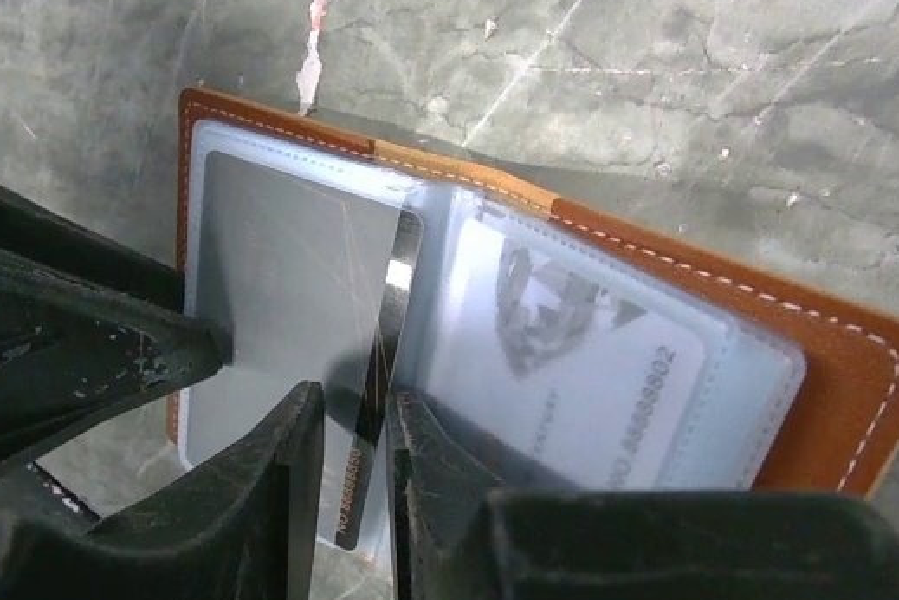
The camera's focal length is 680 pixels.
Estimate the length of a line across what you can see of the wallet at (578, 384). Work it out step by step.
Real size: about 14.5 cm
Endpoints: (187, 277), (885, 468)
Apparent size = sqrt((885 - 187)^2 + (468 - 277)^2) = 724 px
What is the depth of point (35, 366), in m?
0.140
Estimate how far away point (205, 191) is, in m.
0.156
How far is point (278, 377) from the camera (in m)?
0.161
